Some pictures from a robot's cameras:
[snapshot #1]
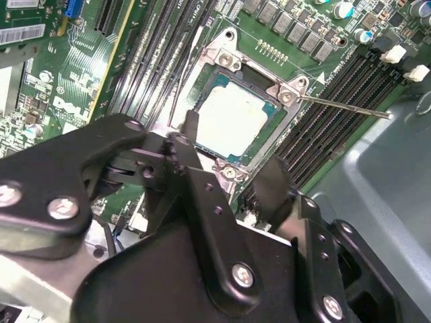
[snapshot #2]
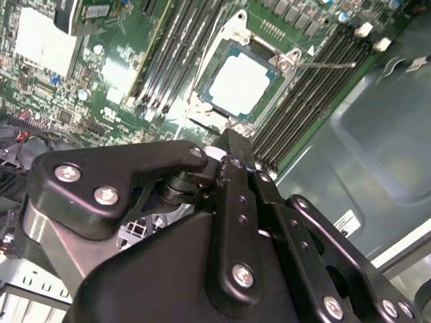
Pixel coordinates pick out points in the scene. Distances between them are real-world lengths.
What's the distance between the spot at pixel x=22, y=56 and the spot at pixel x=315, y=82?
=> roughly 0.263m
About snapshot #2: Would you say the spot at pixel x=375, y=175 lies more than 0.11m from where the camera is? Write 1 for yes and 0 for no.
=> 1
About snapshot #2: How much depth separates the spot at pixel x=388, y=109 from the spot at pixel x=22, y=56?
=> Estimated 0.036m.
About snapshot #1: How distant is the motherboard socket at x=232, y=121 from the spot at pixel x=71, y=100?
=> Roughly 0.114m in a straight line.
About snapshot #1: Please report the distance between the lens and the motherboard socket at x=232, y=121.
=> About 0.183m from the camera.
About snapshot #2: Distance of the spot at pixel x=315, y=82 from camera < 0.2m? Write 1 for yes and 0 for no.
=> 0
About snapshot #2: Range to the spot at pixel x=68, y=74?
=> Close to 0.238m.
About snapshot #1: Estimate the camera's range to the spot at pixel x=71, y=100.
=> The depth is 0.187m.
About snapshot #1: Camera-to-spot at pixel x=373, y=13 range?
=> Depth: 0.156m.
